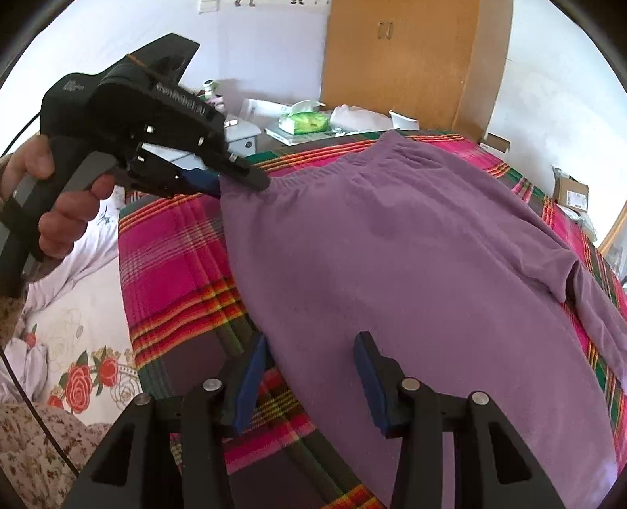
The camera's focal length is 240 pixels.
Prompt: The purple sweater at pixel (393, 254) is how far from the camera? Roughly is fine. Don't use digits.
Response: sixteen centimetres

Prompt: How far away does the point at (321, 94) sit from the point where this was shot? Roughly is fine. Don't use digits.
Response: one hundred twenty-six centimetres

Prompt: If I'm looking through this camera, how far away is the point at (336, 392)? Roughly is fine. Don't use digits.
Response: ten centimetres

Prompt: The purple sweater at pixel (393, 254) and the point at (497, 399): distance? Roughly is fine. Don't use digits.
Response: twelve centimetres

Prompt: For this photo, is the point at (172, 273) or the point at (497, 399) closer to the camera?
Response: the point at (497, 399)

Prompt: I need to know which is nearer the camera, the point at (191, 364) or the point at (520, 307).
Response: the point at (191, 364)

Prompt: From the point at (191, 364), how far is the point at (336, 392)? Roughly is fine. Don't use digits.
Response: eight centimetres

